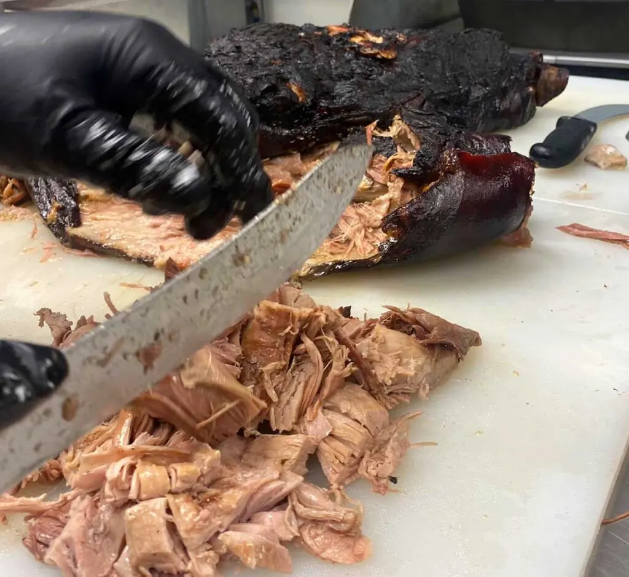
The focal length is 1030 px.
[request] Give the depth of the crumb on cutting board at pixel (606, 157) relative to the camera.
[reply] 113.5 cm, roughly.
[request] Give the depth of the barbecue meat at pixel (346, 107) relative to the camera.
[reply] 107.1 cm, roughly.
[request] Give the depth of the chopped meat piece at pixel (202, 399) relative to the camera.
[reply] 76.1 cm, roughly.
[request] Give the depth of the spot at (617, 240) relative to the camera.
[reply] 100.5 cm, roughly.
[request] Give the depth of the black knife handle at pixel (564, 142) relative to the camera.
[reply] 111.9 cm, roughly.
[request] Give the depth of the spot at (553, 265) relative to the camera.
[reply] 98.3 cm, roughly.
